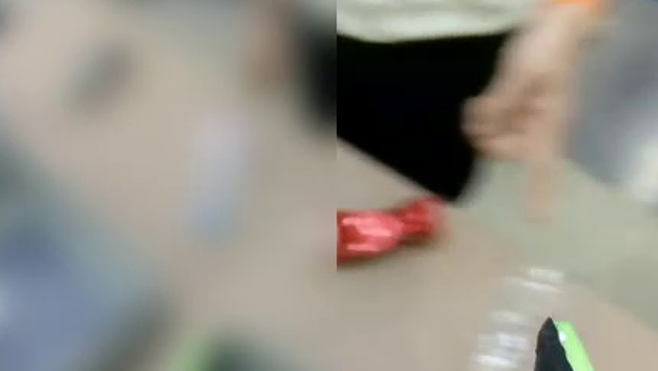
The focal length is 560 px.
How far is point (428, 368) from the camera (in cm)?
50.4
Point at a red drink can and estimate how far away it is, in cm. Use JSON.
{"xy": [386, 231], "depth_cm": 55.0}
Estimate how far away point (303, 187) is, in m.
0.634
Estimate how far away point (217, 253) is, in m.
0.575
